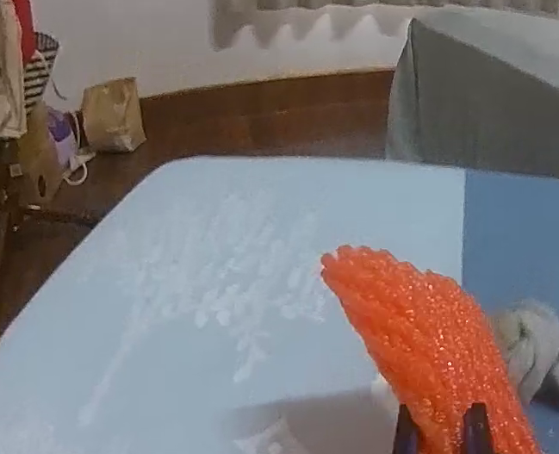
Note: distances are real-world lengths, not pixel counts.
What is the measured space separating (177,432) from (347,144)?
1747 millimetres

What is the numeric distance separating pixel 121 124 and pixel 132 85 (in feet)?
0.49

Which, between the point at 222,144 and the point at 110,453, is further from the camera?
the point at 222,144

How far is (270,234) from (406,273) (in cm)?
21.5

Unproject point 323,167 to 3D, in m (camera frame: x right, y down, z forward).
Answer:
(0.035, -0.048, 0.431)

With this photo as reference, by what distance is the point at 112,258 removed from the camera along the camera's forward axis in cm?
35.1

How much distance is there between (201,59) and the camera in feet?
6.44

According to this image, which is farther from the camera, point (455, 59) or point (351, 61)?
point (351, 61)

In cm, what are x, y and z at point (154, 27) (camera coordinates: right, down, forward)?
(-50.7, -74.0, 185.8)

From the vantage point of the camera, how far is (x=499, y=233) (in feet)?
1.08

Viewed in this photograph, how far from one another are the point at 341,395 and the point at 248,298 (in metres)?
0.09

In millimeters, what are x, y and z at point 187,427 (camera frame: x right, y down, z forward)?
(-46, 88, 226)

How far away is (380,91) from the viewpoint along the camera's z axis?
209.8 centimetres

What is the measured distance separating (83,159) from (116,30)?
483 mm

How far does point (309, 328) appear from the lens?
0.27 meters

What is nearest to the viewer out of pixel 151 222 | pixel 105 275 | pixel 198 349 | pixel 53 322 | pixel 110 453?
pixel 110 453

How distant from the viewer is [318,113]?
2.10 metres

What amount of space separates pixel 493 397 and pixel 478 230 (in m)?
0.23

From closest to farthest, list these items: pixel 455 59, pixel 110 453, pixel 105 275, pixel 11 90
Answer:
1. pixel 110 453
2. pixel 105 275
3. pixel 11 90
4. pixel 455 59

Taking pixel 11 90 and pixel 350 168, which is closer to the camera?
pixel 350 168

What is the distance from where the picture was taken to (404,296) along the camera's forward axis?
136 mm

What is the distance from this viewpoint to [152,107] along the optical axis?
6.562 feet

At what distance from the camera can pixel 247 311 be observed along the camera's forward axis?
289mm
